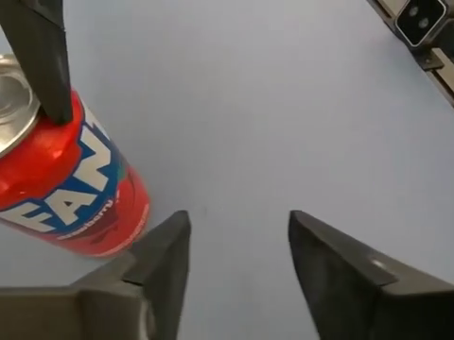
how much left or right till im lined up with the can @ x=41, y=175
left 2.8 inches
